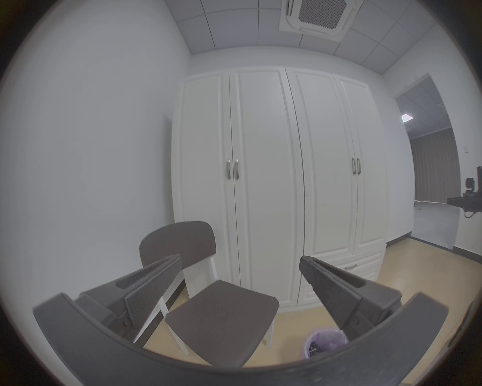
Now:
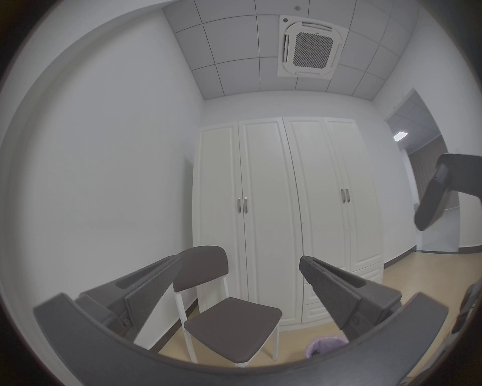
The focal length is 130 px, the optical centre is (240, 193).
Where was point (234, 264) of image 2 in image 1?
[223, 239]
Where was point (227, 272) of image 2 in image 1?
[214, 252]
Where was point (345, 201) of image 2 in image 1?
[355, 173]
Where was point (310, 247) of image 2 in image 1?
[313, 224]
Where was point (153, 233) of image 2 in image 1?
[125, 209]
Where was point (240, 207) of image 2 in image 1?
[230, 172]
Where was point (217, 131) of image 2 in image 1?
[202, 81]
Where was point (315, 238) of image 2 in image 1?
[319, 213]
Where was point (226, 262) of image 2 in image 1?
[213, 241]
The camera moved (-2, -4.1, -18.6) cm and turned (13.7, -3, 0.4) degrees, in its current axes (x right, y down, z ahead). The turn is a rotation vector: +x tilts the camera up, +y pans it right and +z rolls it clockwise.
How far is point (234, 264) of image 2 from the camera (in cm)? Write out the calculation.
Match in image 1: (223, 239)
Lens distortion: too large to triangulate
Depth by eye ≈ 84.7 cm
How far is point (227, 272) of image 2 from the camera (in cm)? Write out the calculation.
Match in image 1: (214, 252)
Lens distortion: too large to triangulate
Depth by eye ≈ 77.0 cm
